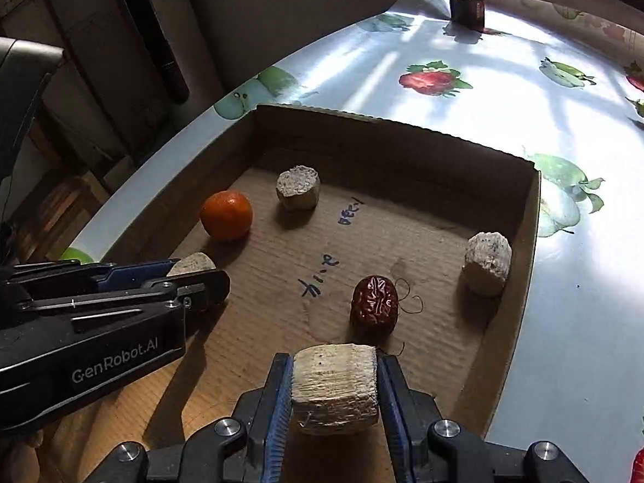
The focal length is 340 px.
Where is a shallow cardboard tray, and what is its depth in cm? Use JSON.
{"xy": [405, 194], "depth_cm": 19.7}
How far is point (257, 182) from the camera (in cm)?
22.7
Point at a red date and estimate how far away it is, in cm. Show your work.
Position in the image: (375, 296)
Edge pixels: (370, 336), (380, 275)
Apparent span = √((380 − 370)² + (336 − 275)²) = 62 px
Physical span ≈ 2.8 cm
Distance from the camera = focal length × physical span / apparent span = 340 × 2.8 / 62 = 15.4 cm
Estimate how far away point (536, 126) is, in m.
0.227
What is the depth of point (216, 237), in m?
0.191
